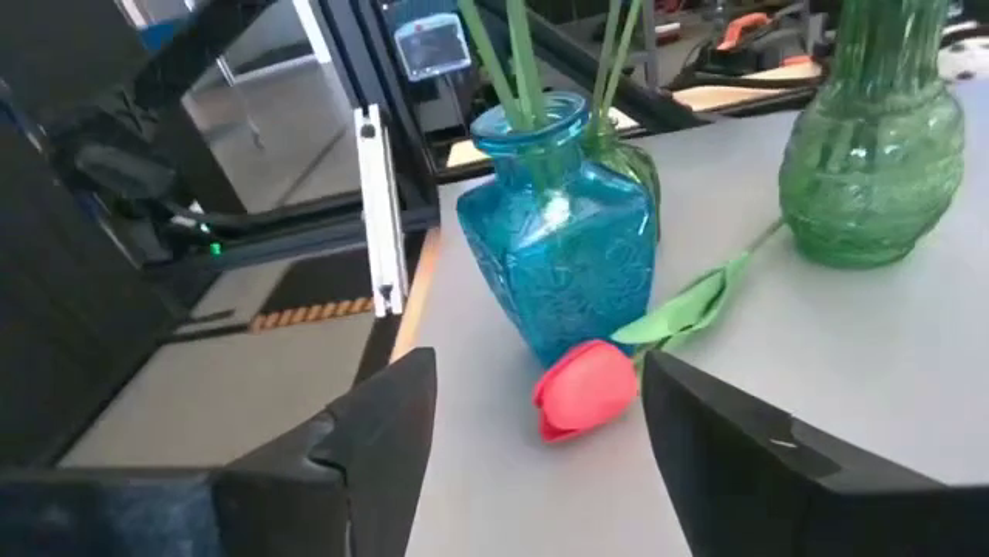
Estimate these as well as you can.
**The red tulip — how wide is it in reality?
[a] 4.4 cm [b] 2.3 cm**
a

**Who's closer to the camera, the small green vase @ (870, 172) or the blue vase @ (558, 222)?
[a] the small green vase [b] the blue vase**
b

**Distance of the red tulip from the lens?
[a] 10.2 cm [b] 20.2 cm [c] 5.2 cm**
b

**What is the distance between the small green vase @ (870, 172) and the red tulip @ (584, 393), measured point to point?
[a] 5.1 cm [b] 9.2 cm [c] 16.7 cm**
c

